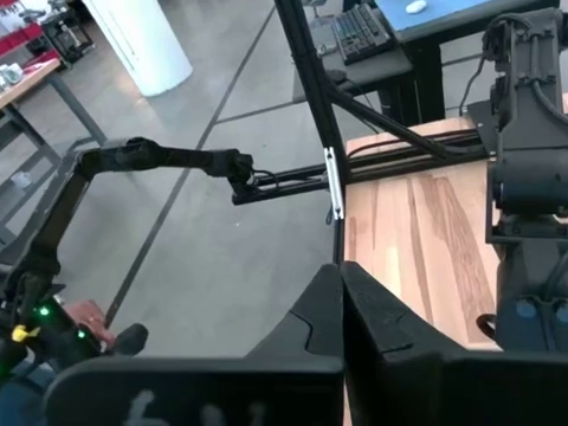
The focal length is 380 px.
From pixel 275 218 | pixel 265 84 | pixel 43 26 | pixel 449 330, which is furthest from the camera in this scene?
pixel 43 26

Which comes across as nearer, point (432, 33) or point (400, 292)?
point (400, 292)

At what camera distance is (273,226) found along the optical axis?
2.404 meters

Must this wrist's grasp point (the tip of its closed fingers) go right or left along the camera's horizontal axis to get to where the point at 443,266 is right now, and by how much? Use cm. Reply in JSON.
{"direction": "right", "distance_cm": 25.6}

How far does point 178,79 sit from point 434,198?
472.0cm

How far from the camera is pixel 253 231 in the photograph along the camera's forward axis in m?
2.441

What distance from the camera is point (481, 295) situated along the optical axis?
1.891 ft

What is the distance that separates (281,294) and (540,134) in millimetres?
1753

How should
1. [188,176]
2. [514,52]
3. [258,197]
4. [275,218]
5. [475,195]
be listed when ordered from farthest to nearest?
[188,176] > [275,218] > [258,197] > [475,195] > [514,52]

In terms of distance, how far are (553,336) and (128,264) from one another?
8.827 ft

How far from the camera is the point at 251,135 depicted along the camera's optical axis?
3.269m

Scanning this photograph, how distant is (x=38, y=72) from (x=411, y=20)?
2836 mm

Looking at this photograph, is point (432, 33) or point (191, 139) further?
point (191, 139)

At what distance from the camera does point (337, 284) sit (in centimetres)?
8.8

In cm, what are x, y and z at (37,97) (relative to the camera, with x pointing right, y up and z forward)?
(-340.9, 159.4, 540.8)

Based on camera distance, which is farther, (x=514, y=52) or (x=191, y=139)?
(x=191, y=139)

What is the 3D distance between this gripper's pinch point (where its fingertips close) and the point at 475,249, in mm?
620

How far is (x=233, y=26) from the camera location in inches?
227.96

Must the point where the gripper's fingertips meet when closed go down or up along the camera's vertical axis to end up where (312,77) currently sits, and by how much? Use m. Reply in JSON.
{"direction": "up", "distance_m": 0.274}

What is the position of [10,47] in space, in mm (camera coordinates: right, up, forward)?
(-3357, 2023, 4809)

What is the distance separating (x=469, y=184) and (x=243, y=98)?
3.432 metres

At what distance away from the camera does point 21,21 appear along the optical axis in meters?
4.967

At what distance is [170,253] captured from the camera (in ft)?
8.430

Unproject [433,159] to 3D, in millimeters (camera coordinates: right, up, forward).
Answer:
(333, 119, 838)

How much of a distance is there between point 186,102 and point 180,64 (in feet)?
2.491

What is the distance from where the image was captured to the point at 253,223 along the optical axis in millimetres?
2504

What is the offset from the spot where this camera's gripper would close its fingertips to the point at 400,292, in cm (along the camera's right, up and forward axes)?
(18.1, -11.5, 52.5)
